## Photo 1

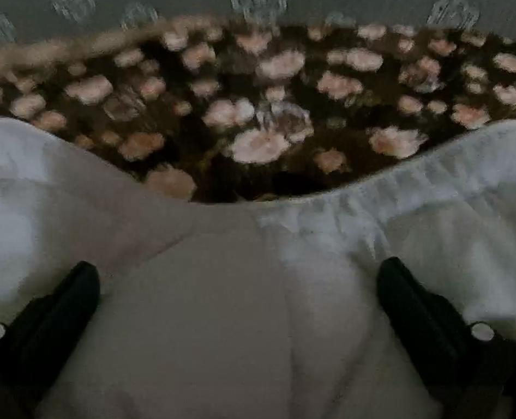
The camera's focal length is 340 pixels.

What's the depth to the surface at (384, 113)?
27.6 cm.
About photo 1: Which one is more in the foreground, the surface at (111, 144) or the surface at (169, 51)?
The surface at (111, 144).
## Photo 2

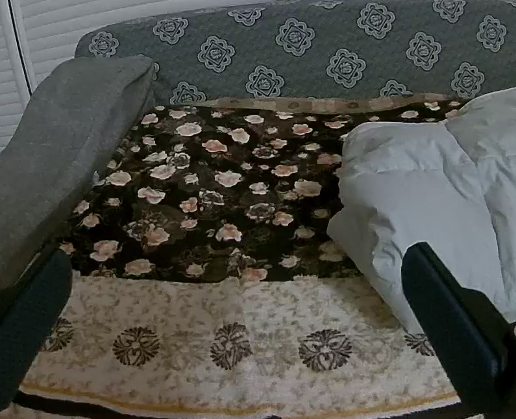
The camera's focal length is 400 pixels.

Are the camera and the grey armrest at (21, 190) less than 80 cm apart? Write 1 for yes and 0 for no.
1
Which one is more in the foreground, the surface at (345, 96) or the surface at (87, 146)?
The surface at (87, 146).
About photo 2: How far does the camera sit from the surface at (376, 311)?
38.6 cm.
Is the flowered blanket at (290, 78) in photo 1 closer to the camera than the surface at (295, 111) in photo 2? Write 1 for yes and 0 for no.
1
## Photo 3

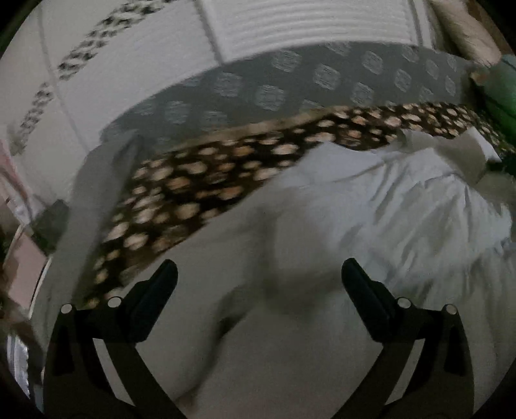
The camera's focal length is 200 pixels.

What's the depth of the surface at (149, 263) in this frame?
30.1 cm.
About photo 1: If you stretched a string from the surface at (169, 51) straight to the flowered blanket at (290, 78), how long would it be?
15.6 cm.
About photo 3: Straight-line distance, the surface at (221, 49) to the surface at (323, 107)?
48.4 cm.
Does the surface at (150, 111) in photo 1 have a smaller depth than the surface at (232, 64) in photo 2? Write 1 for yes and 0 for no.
1
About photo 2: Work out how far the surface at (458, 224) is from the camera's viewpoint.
32.9 cm.
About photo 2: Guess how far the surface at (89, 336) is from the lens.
38.3 cm.
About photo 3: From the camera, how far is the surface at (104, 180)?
37.7 cm.
